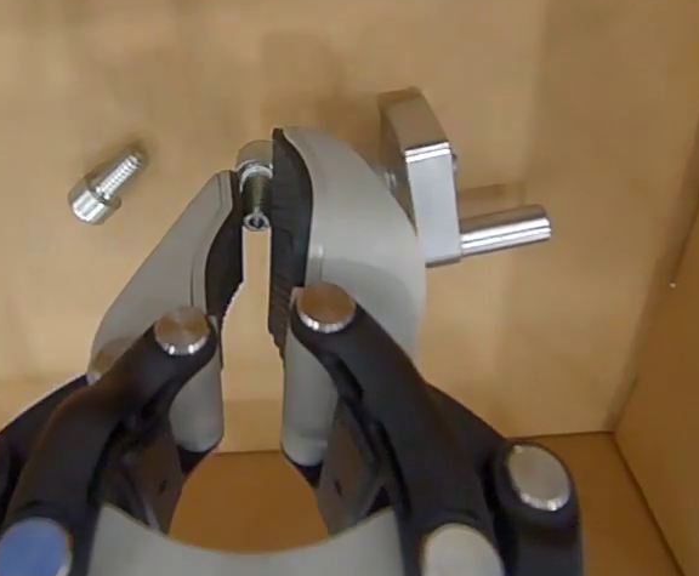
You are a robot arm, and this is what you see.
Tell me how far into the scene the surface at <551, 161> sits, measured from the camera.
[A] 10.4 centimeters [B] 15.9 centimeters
B
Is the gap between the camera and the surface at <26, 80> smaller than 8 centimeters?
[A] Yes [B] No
B
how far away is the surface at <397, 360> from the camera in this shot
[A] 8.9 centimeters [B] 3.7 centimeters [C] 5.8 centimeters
A
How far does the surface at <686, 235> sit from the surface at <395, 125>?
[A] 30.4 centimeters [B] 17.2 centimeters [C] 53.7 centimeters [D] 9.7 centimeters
D
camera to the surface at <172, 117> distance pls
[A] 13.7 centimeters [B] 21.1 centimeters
A
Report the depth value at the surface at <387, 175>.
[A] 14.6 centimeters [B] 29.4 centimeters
A
